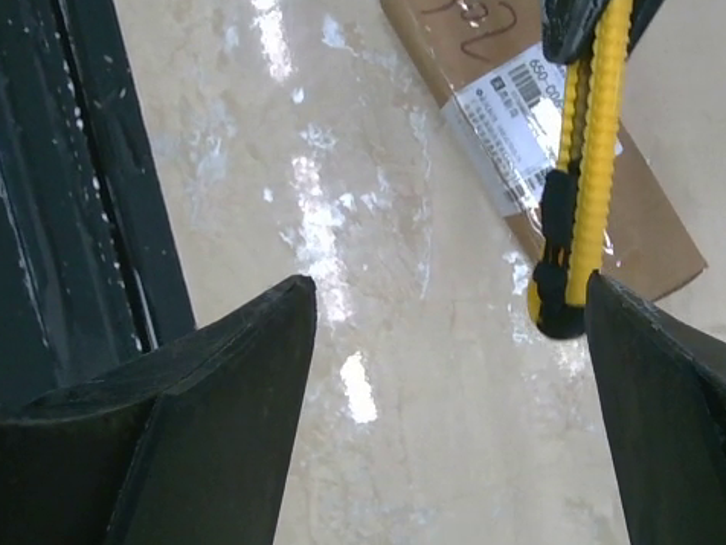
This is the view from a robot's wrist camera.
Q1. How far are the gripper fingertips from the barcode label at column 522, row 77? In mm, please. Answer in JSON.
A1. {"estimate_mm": 207}

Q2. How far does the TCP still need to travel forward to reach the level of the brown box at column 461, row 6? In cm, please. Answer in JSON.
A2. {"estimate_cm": 21.6}

